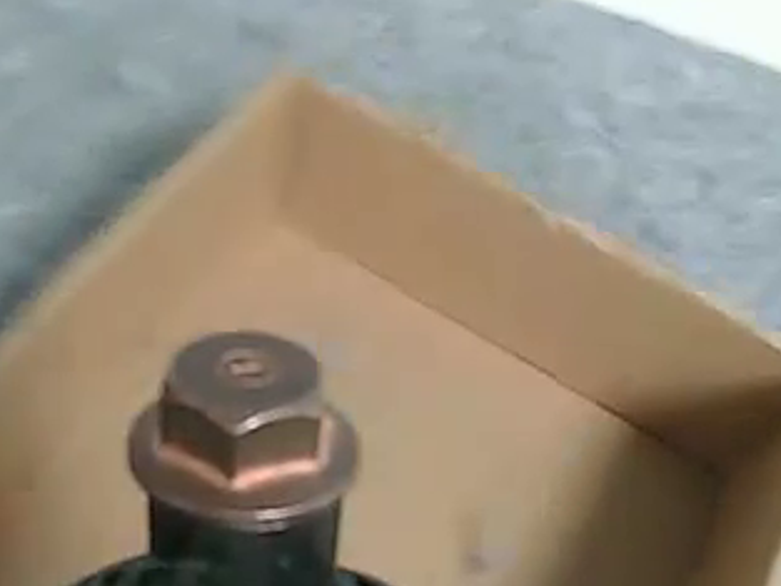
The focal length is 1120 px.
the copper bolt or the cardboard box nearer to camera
copper bolt
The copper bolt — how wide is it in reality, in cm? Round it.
2
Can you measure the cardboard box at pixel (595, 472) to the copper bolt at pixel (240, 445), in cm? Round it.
20
